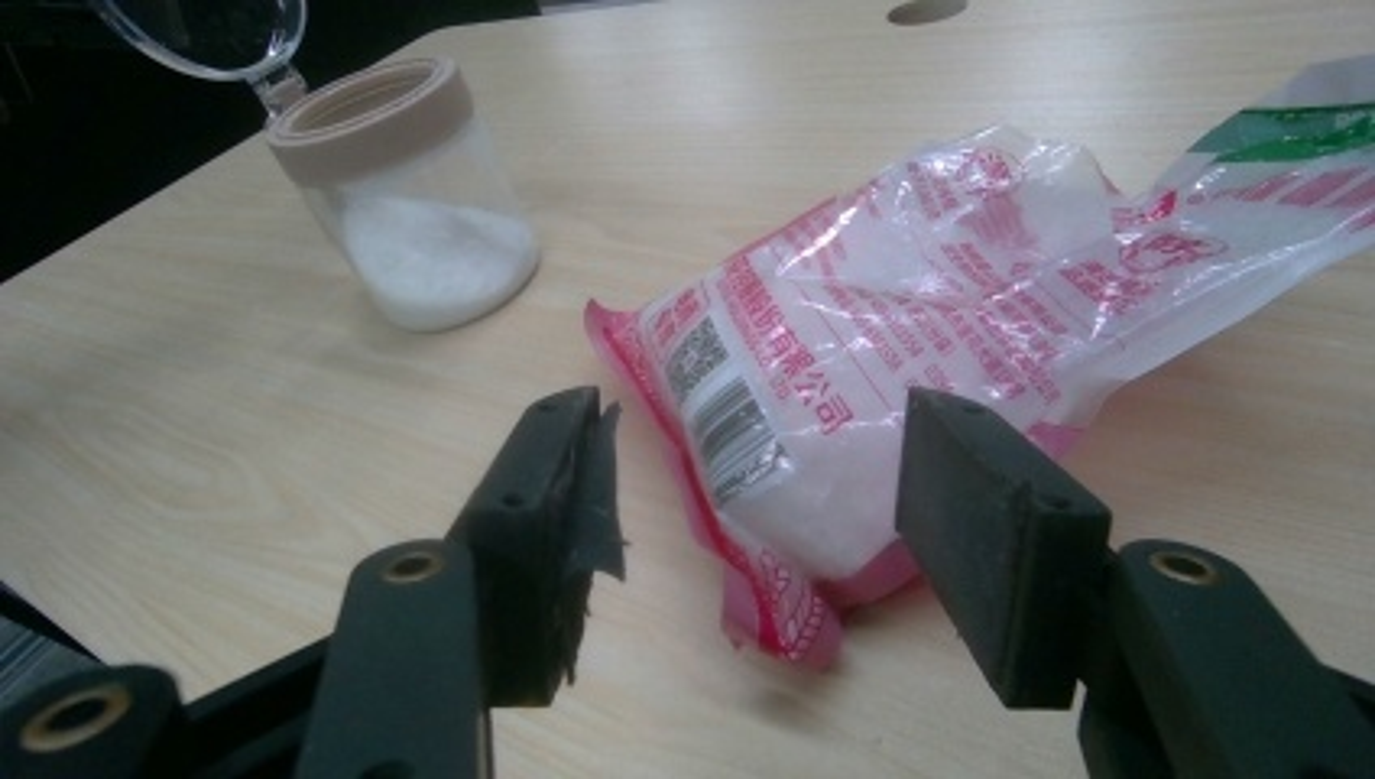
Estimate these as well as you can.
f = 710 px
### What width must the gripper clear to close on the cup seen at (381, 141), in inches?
2.9 in or so.

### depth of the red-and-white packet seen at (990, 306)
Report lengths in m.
About 0.154 m from the camera.

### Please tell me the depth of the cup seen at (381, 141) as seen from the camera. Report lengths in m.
It's roughly 0.255 m from the lens.

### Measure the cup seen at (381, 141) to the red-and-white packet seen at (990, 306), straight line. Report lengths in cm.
I get 21.6 cm.

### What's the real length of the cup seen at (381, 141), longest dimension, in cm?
Roughly 11.3 cm.

